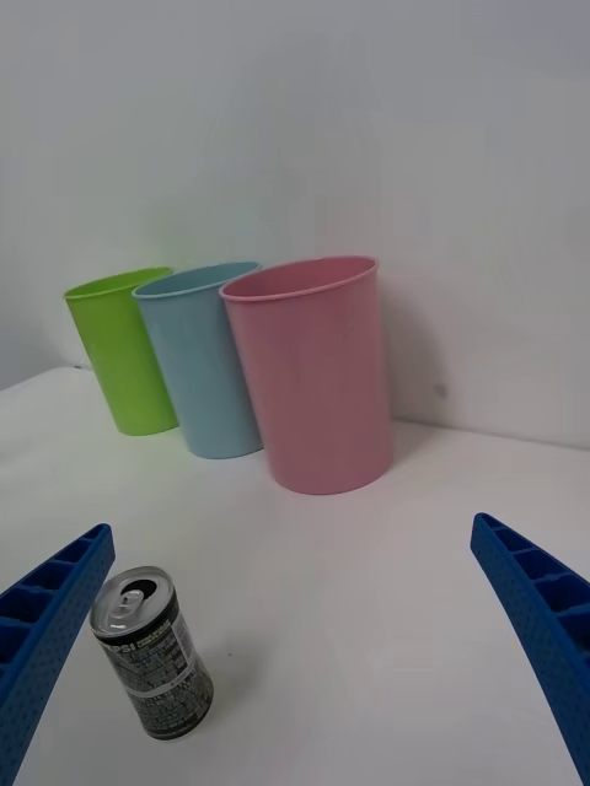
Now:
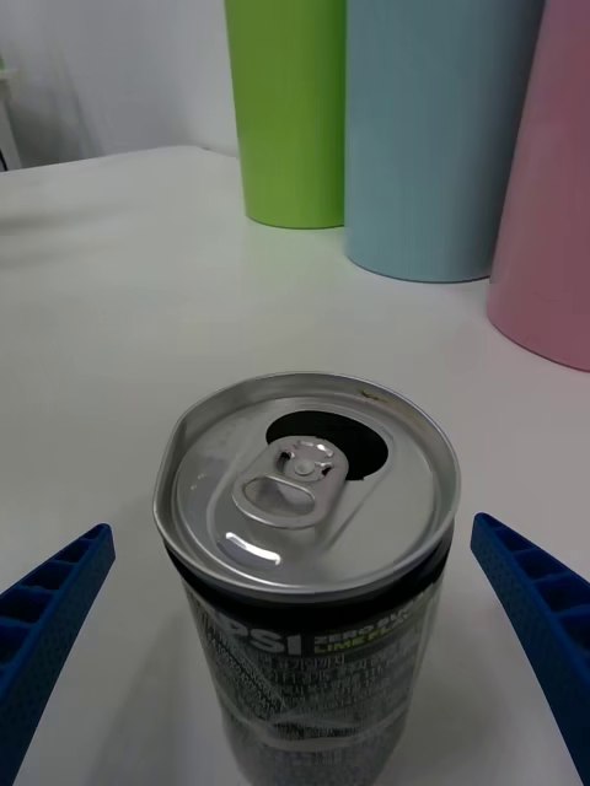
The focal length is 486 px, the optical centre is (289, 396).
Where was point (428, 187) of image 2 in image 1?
[215, 407]
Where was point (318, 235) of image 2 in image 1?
[168, 434]
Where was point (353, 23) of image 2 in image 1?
[148, 334]
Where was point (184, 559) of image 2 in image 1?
[97, 634]
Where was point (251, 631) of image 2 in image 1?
[121, 647]
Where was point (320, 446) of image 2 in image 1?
[133, 591]
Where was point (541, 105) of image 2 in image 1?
[244, 376]
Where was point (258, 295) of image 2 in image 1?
[132, 495]
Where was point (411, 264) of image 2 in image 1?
[222, 449]
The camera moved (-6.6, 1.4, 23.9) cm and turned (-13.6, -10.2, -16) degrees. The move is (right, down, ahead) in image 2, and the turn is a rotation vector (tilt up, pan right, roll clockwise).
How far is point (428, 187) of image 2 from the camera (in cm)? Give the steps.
Same point in image 1: (215, 407)
Lens distortion: small
Without the rotation = (215, 407) rotated by (13.6, 10.2, 16) degrees = (317, 283)
Parallax in x = 317 - 428 = -111 px
Pixels from centre = 317 - 289 = 28 px
Depth = (focal length * move right - pixels from centre * move ahead) / parallax = (486 * (-6.6) - 28 * 23.9) / (-111) = (-3207.6 - 669.2) / (-111) = -3876.8 / (-111) = 34.9 cm
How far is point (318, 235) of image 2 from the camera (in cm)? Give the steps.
Same point in image 1: (168, 434)
Lens distortion: small
Without the rotation = (168, 434) rotated by (13.6, 10.2, 16) degrees = (265, 297)
Parallax in y = 297 - 235 = 62 px
Pixels from centre = 297 - 396 = -99 px
Depth = (focal length * move down - pixels from centre * move ahead) / parallax = (486 * 1.4 - (-99) * 23.9) / 62 = (680.4 - (-2366.1)) / 62 = 3046.5 / 62 = 49.1 cm
